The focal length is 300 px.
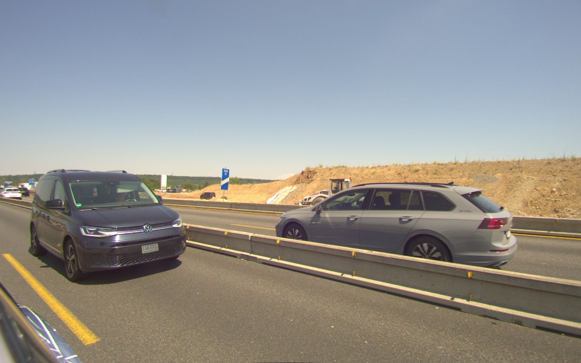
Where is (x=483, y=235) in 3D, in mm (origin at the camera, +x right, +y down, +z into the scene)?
(2741, 745, 4182)

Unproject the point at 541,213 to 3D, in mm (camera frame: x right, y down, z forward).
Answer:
(3308, 414, 3902)

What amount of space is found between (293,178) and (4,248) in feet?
199

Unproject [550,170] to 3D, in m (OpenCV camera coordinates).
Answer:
(26.62, -1.02, 30.42)

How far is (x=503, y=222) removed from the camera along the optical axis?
4086 mm

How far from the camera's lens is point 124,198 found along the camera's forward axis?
7192 millimetres

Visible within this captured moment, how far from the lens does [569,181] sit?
28097 mm

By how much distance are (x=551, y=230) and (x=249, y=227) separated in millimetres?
8210

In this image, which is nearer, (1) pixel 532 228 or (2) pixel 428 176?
(1) pixel 532 228

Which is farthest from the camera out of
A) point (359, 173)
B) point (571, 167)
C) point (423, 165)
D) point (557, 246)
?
point (359, 173)

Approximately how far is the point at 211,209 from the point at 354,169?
32.3m

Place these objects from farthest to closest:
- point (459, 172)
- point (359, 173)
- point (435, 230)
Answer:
point (359, 173) → point (459, 172) → point (435, 230)

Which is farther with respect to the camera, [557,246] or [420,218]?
[420,218]

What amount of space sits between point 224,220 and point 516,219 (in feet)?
35.2

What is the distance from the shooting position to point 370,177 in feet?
140

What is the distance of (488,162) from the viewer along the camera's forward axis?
3563 cm

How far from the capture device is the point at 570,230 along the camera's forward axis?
12.0 feet

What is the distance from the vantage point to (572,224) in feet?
12.1

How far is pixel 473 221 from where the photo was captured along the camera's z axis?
4279 millimetres

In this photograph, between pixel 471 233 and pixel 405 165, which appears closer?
pixel 471 233

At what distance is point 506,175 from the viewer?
32.3 metres

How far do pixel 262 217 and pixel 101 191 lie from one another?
7643 mm

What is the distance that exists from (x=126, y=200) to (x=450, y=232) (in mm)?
6742
